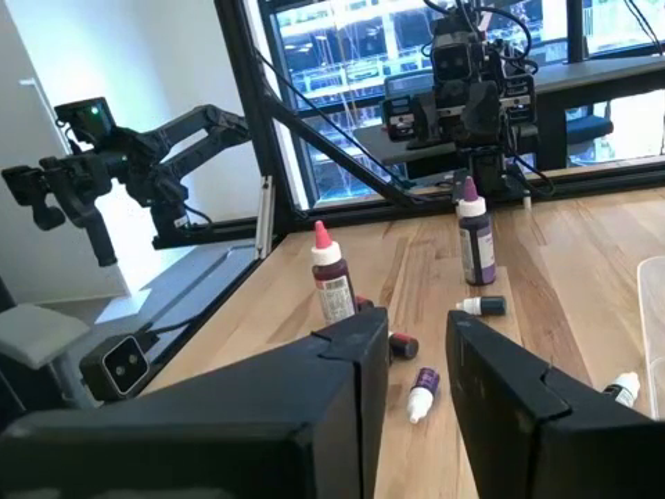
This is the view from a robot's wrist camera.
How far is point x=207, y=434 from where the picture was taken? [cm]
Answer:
3.7 cm.
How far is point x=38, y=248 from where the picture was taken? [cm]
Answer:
291.6 cm.
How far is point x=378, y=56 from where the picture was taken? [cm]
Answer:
331.4 cm.
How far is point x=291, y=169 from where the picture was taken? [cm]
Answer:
79.5 cm.
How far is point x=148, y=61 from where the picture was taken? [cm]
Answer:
292.9 cm.
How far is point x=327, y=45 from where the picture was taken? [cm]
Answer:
336.6 cm.
